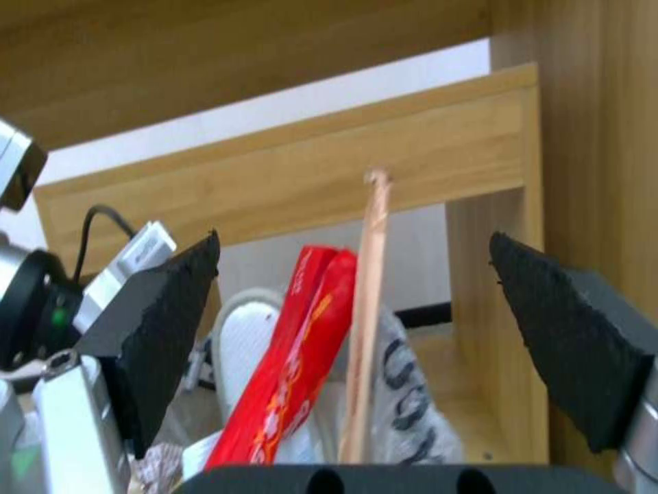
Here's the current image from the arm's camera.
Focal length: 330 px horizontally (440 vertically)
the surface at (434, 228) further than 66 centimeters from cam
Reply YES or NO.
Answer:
YES
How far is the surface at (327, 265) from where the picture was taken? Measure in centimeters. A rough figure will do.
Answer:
It's about 23 centimeters away.
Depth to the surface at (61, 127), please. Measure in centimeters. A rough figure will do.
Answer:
Close to 70 centimeters.
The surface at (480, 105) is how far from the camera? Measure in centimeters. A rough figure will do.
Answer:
Looks like 34 centimeters.
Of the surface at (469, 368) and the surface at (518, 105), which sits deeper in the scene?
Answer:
The more distant is the surface at (469, 368).
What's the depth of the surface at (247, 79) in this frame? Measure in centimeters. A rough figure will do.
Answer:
The camera is 66 centimeters from the surface at (247, 79).
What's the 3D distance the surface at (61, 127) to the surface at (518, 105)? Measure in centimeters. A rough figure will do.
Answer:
It's about 84 centimeters.
